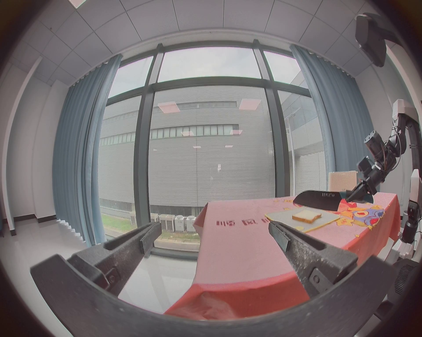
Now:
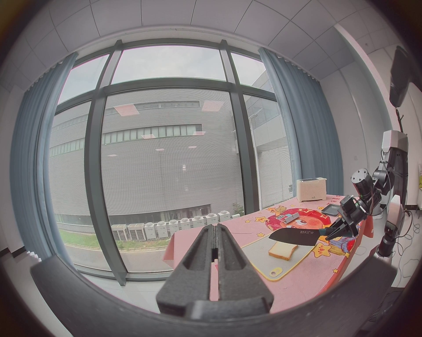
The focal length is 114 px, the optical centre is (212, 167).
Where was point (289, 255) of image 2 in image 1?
[312, 218]
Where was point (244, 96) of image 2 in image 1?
[279, 92]
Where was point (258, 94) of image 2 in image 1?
[291, 89]
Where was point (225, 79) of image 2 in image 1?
[260, 77]
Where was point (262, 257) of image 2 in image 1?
[285, 220]
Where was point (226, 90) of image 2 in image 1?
[261, 87]
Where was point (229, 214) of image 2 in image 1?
hidden
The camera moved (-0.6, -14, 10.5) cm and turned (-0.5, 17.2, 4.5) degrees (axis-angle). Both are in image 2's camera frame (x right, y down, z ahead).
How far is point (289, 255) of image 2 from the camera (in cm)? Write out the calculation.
Same point in image 1: (312, 218)
Lens distortion: too large to triangulate
Depth ≈ 27.2 cm
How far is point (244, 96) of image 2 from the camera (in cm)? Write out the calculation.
Same point in image 1: (279, 92)
Lens distortion: too large to triangulate
Depth ≈ 121.8 cm
